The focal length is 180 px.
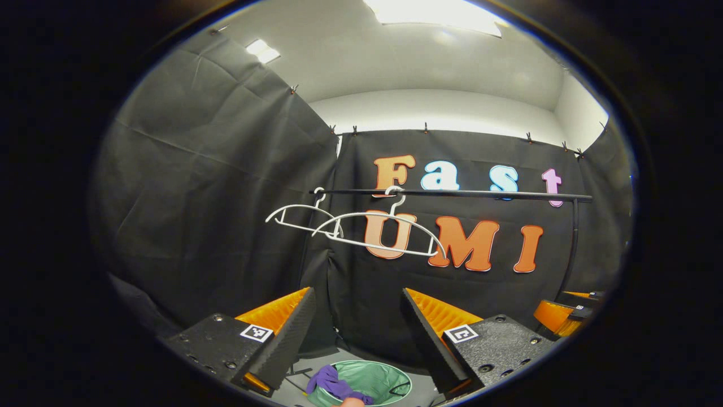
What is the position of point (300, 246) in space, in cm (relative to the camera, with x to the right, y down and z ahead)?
(-35.1, 26.9, 97.3)

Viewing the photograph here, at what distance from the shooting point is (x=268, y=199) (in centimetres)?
75.3

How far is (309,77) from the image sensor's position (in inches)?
69.93

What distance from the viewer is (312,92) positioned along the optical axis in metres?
2.16

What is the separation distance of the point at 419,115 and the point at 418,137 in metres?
1.04

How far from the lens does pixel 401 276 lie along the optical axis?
2.947 feet

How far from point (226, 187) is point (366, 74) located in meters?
2.25

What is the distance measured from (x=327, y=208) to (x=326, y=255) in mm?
353

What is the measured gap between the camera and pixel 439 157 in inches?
38.64

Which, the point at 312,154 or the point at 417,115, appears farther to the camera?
the point at 417,115

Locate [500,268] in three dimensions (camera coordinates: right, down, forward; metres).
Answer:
(0.714, 0.369, 0.669)

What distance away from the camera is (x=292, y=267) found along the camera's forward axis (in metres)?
0.89

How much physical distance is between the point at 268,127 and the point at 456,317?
3.055 feet

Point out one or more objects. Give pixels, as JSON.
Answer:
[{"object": "purple garment", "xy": [334, 383]}, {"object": "green hamper", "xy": [372, 384]}]

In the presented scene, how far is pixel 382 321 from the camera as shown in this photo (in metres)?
0.85

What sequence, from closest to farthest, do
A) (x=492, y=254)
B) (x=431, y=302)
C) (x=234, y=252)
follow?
(x=431, y=302), (x=234, y=252), (x=492, y=254)

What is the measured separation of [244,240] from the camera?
2.033 ft

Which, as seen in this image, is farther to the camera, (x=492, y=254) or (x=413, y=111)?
(x=413, y=111)
